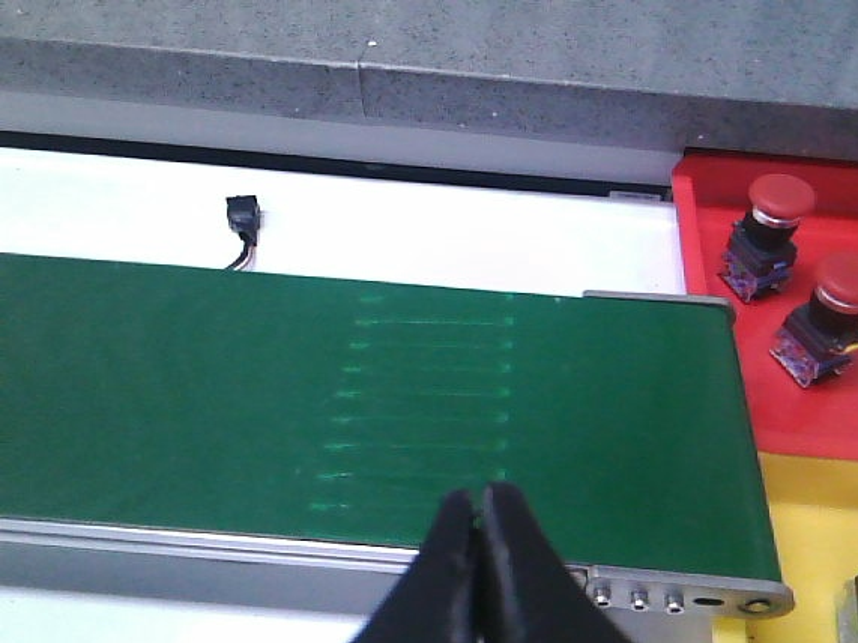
jaw tip to the red button cap at [783, 196] distance (centimetres): 37.9
axial distance tip to the yellow tray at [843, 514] (centimetres): 23.1
the yellow tray horizontal offset from tool tip (centimetres; count right as positive): 18.4
